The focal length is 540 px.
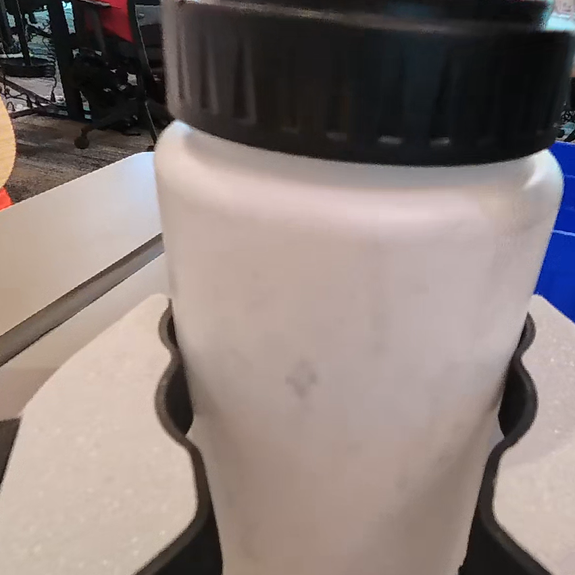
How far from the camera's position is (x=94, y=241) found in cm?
49.5

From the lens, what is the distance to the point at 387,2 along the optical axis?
6.6 cm

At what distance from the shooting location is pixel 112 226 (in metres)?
0.53

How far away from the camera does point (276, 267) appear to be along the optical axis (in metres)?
0.08

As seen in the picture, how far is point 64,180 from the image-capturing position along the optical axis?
259.3cm

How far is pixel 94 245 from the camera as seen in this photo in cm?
48.7

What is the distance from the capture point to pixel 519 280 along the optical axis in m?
0.08

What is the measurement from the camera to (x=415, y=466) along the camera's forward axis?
0.308 ft

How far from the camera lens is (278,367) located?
86 mm
